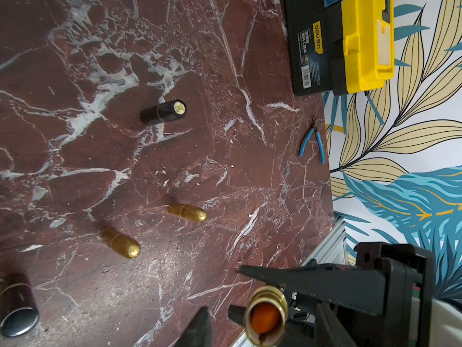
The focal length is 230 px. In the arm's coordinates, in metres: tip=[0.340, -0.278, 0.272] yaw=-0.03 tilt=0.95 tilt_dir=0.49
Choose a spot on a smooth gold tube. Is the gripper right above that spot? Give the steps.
Smooth gold tube: pixel (187, 212)
Where the gripper would land: (263, 314)
Error right in the image ≈ 0.091 m (as if seen from straight overhead; perspective puts the point's pixel left of the landing spot)
Error up in the image ≈ 0.009 m
Image right, in the arm's axes = (cos(yaw), sin(yaw)) = (cos(-0.03), sin(-0.03)) = (1.000, -0.030)
Image up, in the arm's axes = (-sin(yaw), cos(yaw)) = (0.030, 1.000)
Move = error right × image right + error up × image up = 0.091 × (1.000, -0.030) + 0.009 × (0.030, 1.000) = (0.091, 0.006) m
Target = tip + move = (0.340, -0.278) + (0.091, 0.006) = (0.431, -0.272) m
Distance to move = √(0.091² + 0.006²) = 0.091 m
Lined up (within 0.02 m)? 0.091 ≥ 0.02, so no
